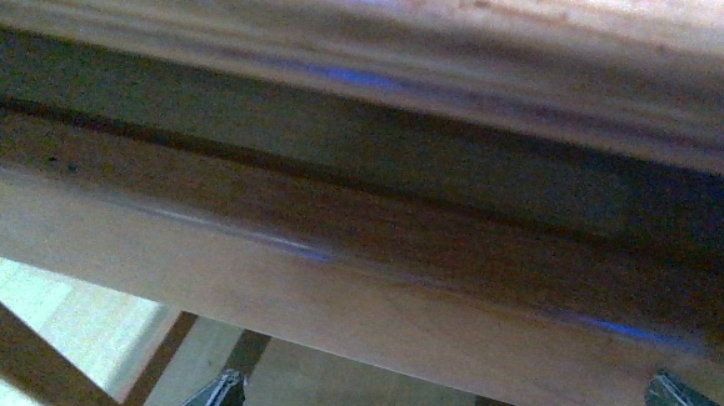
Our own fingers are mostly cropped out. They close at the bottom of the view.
**Question:** Quick one: lateral offset from the jaws to the wooden board @ (554, 325)? Use a full sentence.
**Answer:** To be in line with the wooden board @ (554, 325), the fingertips should slide 0.022m to the right.

**Question:** What depth does the camera see the wooden board @ (554, 325) at? Use a full sentence.
**Answer:** As far as I can tell, the wooden board @ (554, 325) is 0.096m from the camera.

